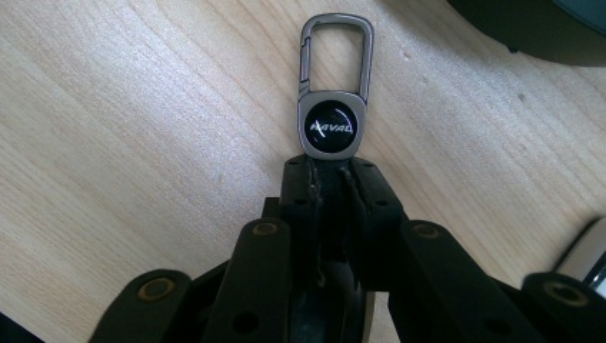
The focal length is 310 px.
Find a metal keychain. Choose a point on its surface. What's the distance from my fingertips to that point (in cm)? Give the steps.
Where the fingertips would meet: pixel (327, 189), depth ≈ 11.2 cm
Metal keychain: pixel (330, 109), depth ≈ 7.8 cm
Ahead = object depth - fingertip depth = 7.8 - 11.2 = -3.4 cm
Right of the fingertips ≈ -0.2 cm
Down from the fingertips ≈ -2.2 cm
Total distance = √(ahead² + right² + down²) = √((-3.4)² + (-0.2)² + (-2.2)²) = 4.1 cm
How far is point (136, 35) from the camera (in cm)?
9.6
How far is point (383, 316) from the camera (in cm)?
10.8
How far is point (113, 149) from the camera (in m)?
0.106
